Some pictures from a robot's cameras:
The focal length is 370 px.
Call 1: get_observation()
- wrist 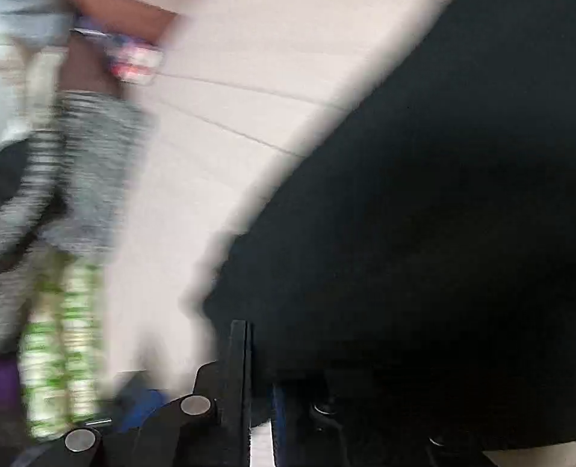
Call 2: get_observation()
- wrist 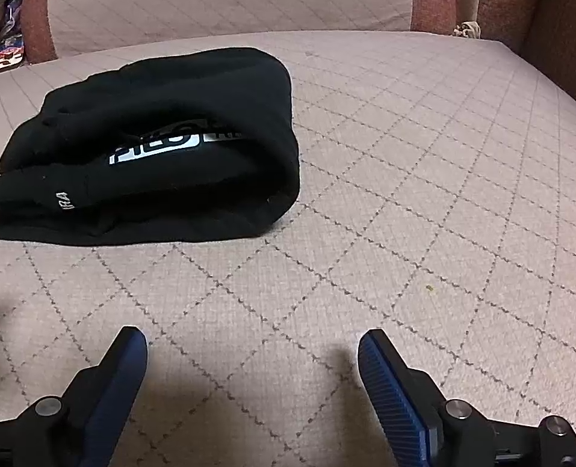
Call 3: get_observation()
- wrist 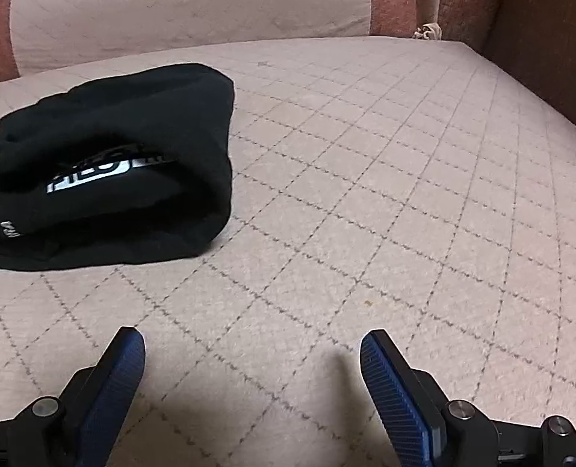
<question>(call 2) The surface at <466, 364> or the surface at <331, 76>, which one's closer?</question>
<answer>The surface at <466, 364></answer>
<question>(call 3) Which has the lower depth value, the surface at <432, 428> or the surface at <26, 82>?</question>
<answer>The surface at <432, 428></answer>
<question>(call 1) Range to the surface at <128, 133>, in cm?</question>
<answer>Approx. 46.1 cm</answer>
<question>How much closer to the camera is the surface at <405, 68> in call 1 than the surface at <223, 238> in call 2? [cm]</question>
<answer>3.4 cm</answer>
